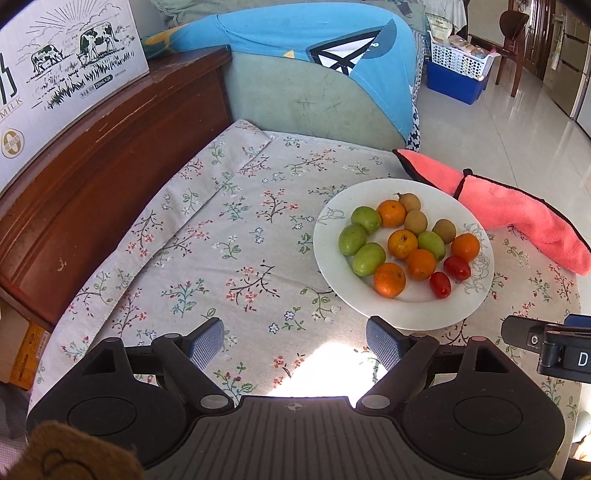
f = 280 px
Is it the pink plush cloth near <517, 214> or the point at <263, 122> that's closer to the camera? Looks like the pink plush cloth near <517, 214>.
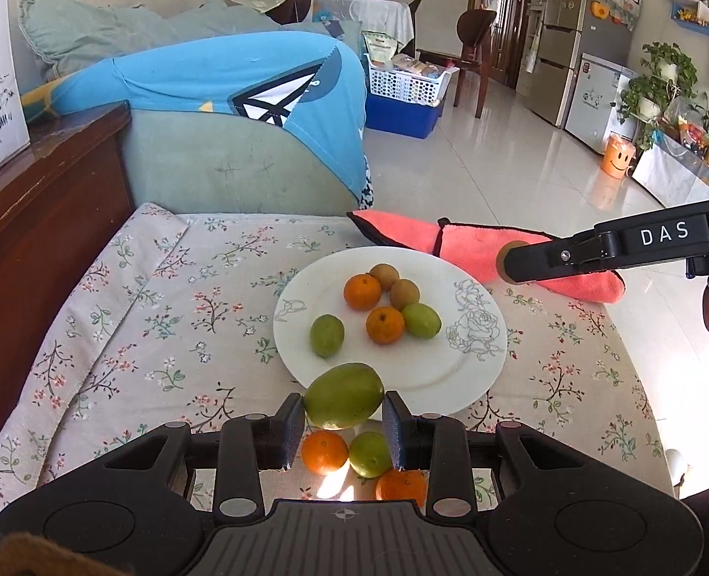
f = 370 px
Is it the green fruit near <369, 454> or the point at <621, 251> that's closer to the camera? Looks like the point at <621, 251>.
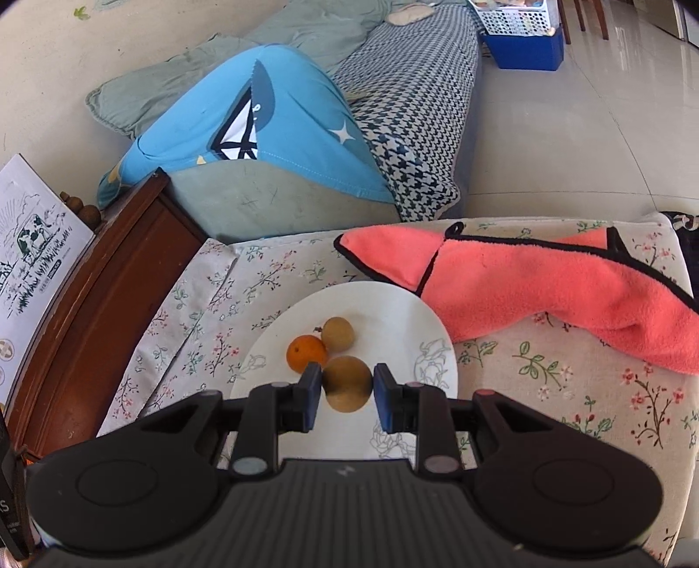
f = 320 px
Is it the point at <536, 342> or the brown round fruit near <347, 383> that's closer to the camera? Looks like the brown round fruit near <347, 383>.
